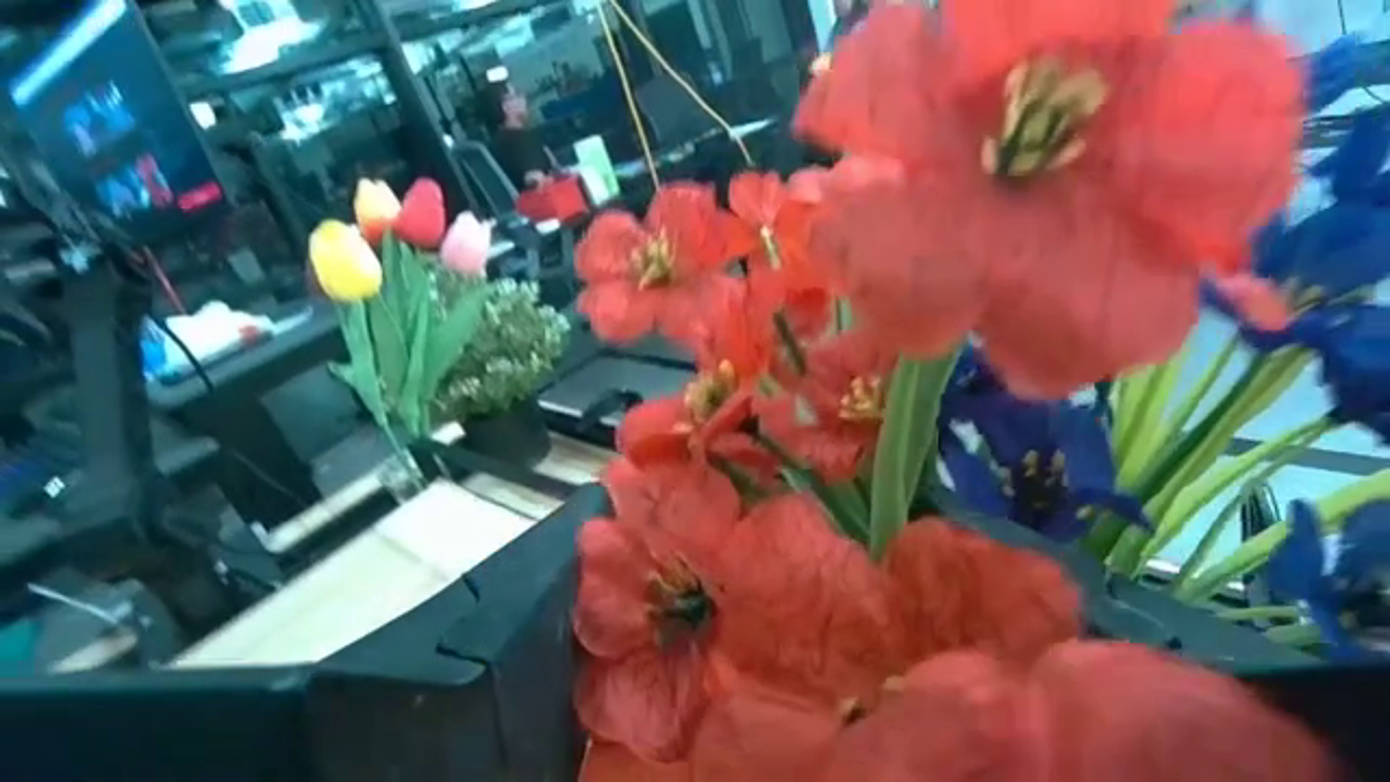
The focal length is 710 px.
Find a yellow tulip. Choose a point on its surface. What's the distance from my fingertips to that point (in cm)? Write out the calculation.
Where the fingertips would meet: pixel (776, 509), depth ~ 10.9 cm
Yellow tulip: pixel (344, 261), depth ~ 39.5 cm
Ahead = object depth - fingertip depth = 39.5 - 10.9 = 28.6 cm
Right of the fingertips ~ -21.5 cm
Down from the fingertips ~ -9.0 cm
Total distance = sqrt(ahead**2 + right**2 + down**2) = sqrt(28.6**2 + (-21.5)**2 + (-9.0)**2) = 36.9 cm
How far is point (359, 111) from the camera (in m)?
3.002
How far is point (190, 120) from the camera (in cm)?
100.0
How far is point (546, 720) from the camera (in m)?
0.073
